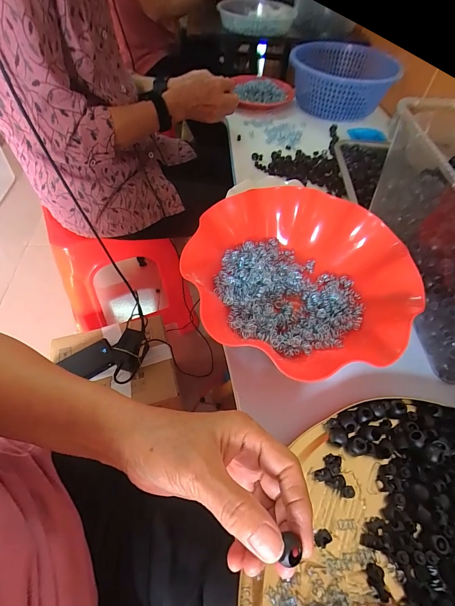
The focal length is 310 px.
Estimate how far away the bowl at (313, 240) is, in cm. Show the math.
Endpoints: (182, 276), (421, 276)
True size ≈ 25.8 cm
Size in the image = 421 − 182 = 239 px
Distance = focal length × true size / size in the image = 310 × 25.8 / 239 = 33.5 cm
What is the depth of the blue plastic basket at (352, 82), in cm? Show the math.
Endpoints: (294, 76), (401, 76)
True size ≈ 28.9 cm
Size in the image = 401 − 294 = 107 px
Distance = focal length × true size / size in the image = 310 × 28.9 / 107 = 83.7 cm
